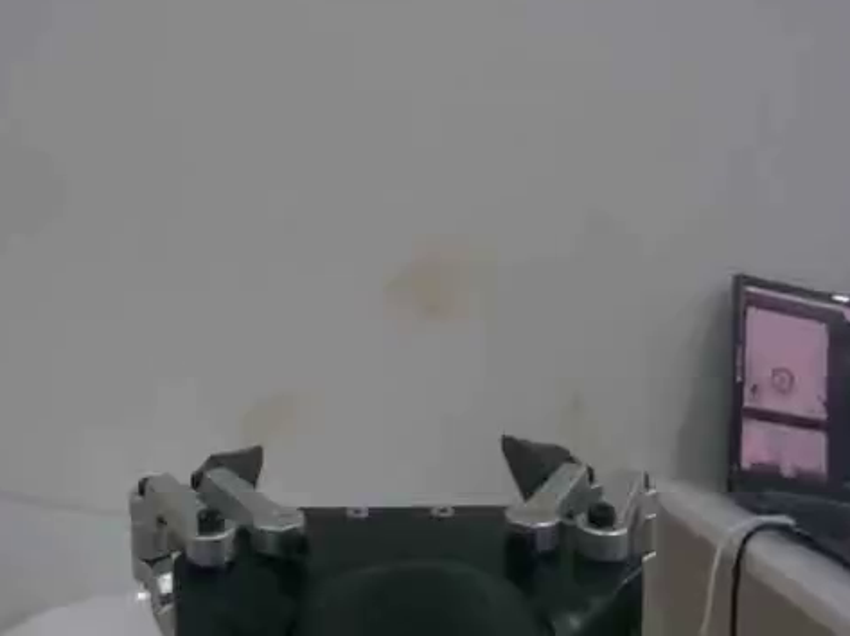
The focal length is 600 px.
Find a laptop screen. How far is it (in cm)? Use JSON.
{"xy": [831, 396], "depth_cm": 65.1}
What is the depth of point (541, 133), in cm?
63.7
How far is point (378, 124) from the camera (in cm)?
62.2
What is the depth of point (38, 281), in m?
0.62
